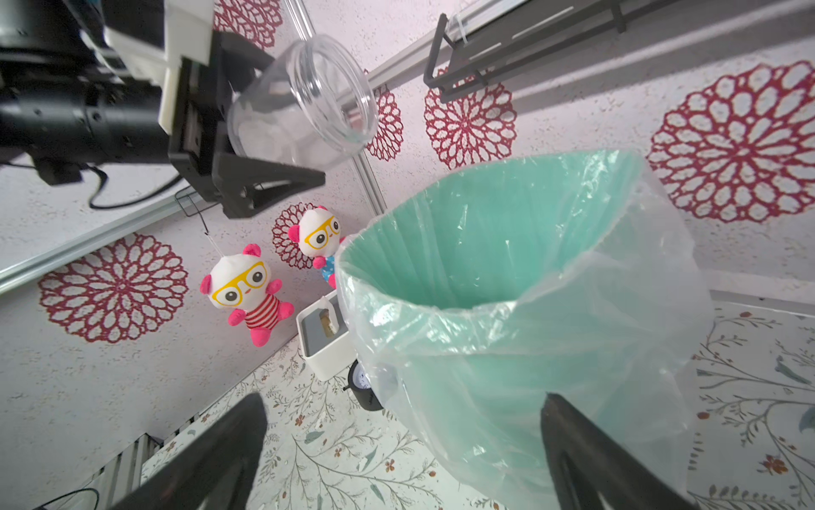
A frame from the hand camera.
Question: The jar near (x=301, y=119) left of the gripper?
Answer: Yes

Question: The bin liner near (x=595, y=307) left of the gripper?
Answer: No

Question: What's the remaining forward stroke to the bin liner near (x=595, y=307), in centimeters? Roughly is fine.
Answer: 4 centimeters

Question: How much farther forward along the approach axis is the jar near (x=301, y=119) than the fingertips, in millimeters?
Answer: 153 millimeters

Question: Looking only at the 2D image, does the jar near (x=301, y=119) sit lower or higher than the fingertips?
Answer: Higher

